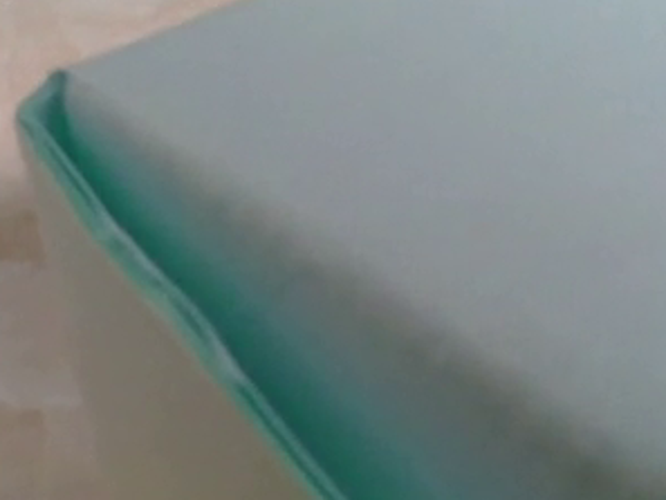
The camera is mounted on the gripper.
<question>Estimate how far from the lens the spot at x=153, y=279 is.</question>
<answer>Roughly 5.8cm.</answer>
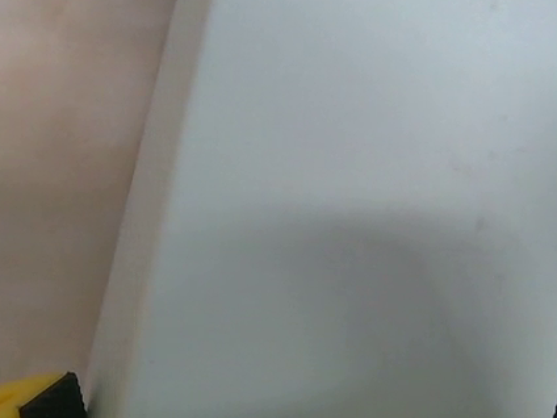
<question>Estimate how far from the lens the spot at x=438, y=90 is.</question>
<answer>Roughly 12.2cm.</answer>
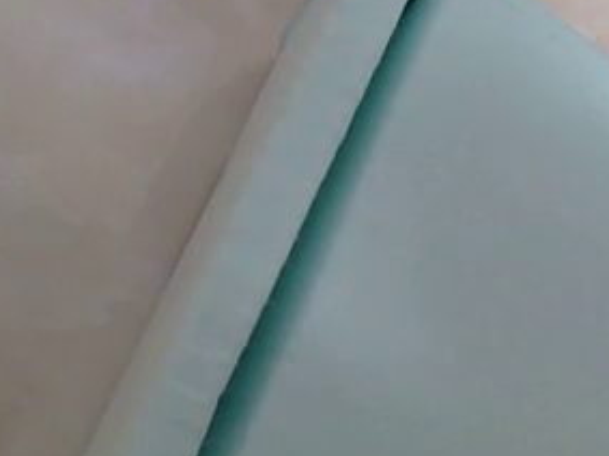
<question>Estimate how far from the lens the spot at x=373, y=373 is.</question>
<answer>Roughly 8.5cm.</answer>
